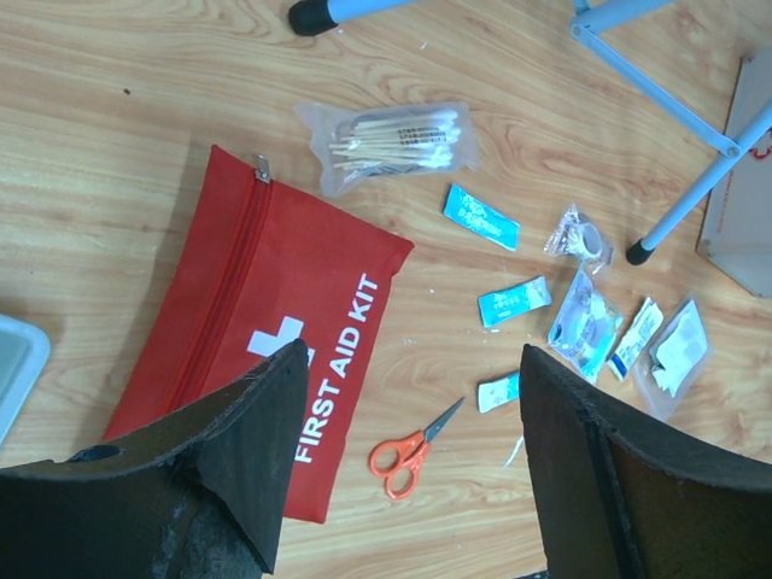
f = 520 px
Question: How far must you still advance to be level with the red first-aid pouch in cm?
Answer: 10.7cm

Question: Is the small orange-handled scissors less than 10cm from where the fingers end?
Answer: no

Question: What left-right shift would put the TCP in line with the red first-aid pouch in cm?
Answer: 6.8cm to the left

